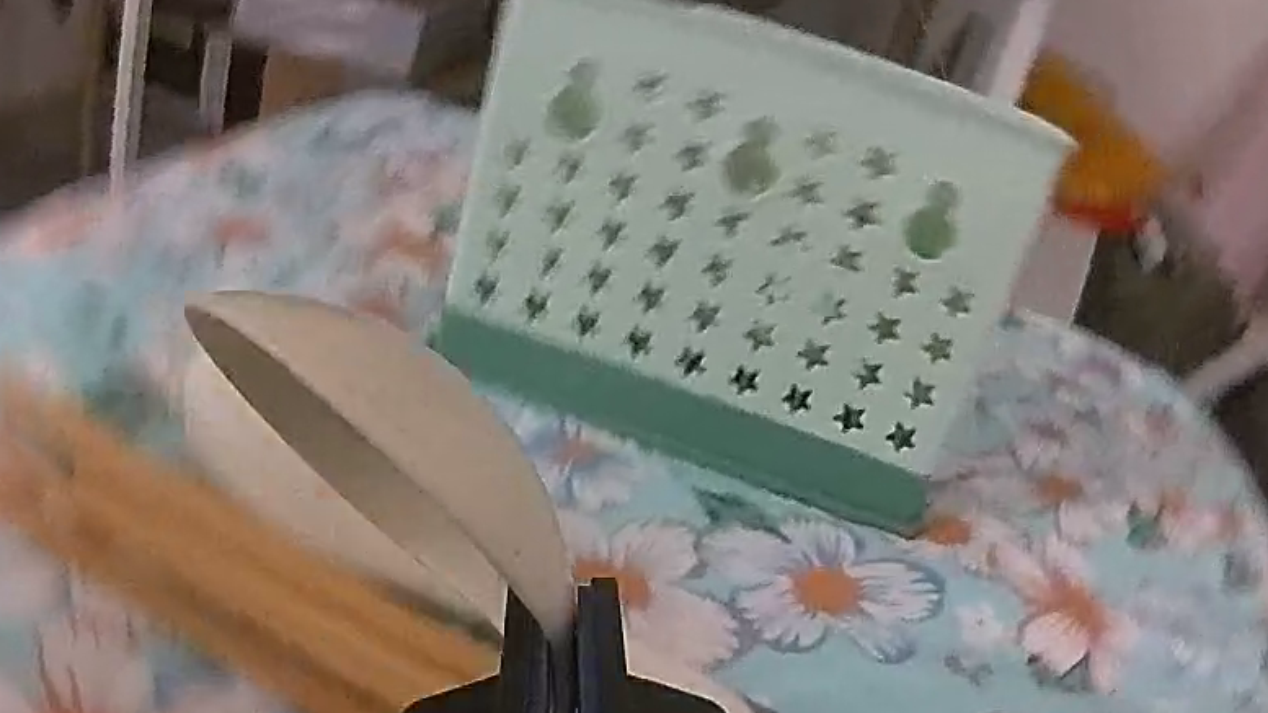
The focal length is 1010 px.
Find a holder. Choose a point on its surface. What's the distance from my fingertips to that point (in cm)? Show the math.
Where the fingertips would meet: pixel (587, 647), depth ≈ 12.9 cm
Holder: pixel (744, 261), depth ≈ 30.7 cm
Ahead = object depth - fingertip depth = 30.7 - 12.9 = 17.8 cm
Right of the fingertips ≈ 5.0 cm
Down from the fingertips ≈ -7.0 cm
Straight-line distance = sqrt(ahead^2 + right^2 + down^2) = sqrt(17.8^2 + 5.0^2 + (-7.0)^2) = 19.8 cm
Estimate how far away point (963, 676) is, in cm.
25.9
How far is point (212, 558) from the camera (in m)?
0.214
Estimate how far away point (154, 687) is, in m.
0.191
